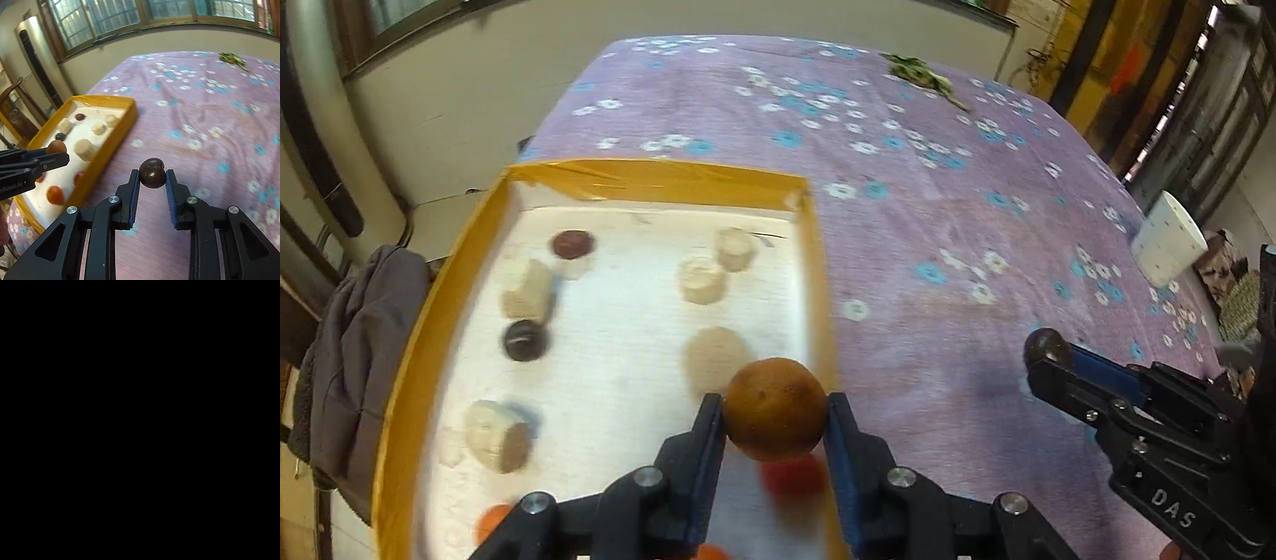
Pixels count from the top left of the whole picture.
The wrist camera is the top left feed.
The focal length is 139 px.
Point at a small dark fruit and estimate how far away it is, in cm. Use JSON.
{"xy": [152, 173], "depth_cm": 11.7}
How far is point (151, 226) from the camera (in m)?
0.15
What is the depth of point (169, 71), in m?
0.42
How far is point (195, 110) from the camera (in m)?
0.27
